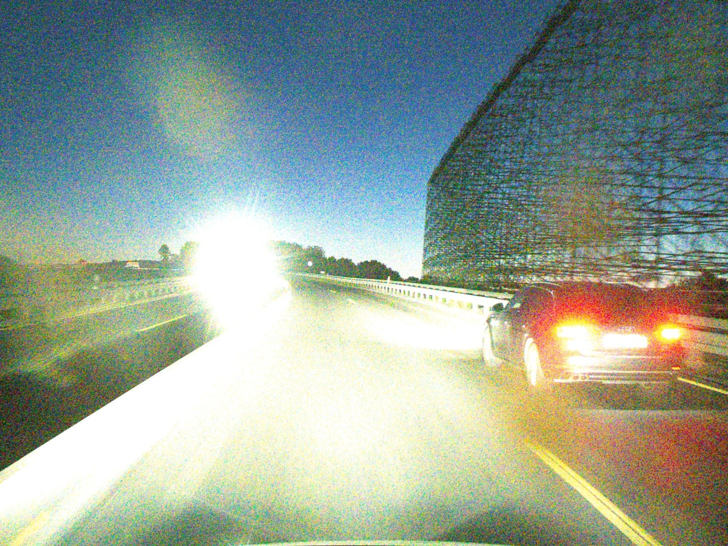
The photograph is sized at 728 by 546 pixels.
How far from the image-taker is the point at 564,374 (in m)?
8.77

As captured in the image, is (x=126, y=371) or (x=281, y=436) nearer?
(x=281, y=436)

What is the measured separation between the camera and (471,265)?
66.0 meters

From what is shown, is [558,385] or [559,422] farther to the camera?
[558,385]

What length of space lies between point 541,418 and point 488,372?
360 centimetres

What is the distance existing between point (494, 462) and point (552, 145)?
4398 cm

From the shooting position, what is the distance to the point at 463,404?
340 inches

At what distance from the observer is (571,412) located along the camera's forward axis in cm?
827

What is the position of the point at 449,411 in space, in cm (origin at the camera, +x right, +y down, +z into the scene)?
(96, 149, 830)

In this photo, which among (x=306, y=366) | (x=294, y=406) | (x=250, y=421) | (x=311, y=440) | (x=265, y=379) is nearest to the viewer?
(x=311, y=440)

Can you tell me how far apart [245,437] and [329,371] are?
4.57 metres

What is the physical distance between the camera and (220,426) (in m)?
7.31

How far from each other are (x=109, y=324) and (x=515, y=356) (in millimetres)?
13317

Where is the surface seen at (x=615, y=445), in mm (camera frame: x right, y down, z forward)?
(2289, 1501, 6754)

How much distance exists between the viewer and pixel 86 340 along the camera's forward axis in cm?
1572

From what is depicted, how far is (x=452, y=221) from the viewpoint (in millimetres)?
79487

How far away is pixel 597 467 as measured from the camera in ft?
19.4

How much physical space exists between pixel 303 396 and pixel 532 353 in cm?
320

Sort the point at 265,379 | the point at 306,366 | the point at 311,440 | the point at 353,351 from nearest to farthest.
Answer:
the point at 311,440, the point at 265,379, the point at 306,366, the point at 353,351

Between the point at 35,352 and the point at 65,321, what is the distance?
8.19 metres

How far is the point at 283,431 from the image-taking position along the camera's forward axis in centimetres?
707

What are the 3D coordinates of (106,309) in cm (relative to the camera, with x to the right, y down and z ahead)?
(-977, 131, 2767)

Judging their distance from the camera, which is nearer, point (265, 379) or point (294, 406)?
point (294, 406)
